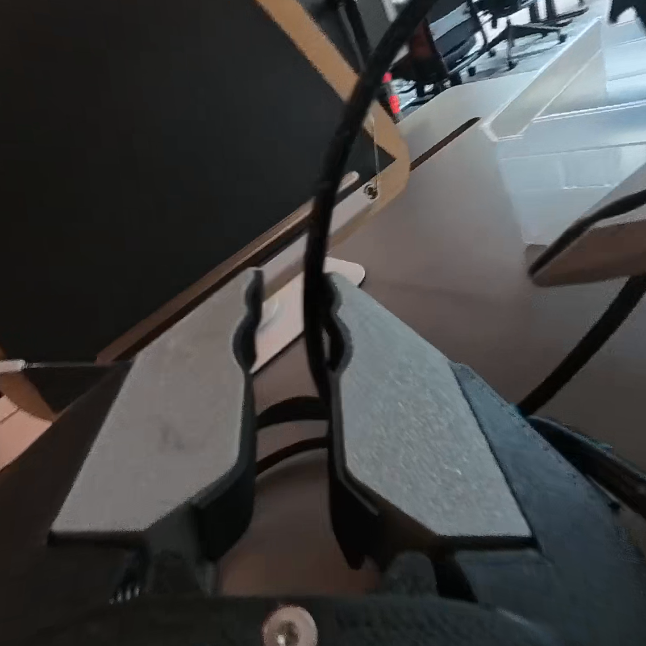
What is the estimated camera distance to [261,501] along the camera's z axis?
272mm

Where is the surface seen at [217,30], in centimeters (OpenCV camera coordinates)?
(-8.0, -21.8, 33.2)

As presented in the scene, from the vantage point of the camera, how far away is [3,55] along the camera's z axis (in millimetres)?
287

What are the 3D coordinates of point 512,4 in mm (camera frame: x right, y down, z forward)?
(1301, -2222, 3249)

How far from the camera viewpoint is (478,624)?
2.07 inches

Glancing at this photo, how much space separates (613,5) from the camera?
1857 mm

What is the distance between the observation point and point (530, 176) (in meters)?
0.323

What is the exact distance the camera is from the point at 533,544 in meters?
0.065

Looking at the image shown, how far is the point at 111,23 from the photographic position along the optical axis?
12.39 inches

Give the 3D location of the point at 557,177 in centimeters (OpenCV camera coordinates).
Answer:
(15.3, -9.7, 31.3)

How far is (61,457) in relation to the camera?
0.237ft

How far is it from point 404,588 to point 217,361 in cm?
5.4

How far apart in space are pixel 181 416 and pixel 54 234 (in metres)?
0.239

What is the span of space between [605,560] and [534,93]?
375 mm

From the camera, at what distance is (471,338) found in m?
0.313
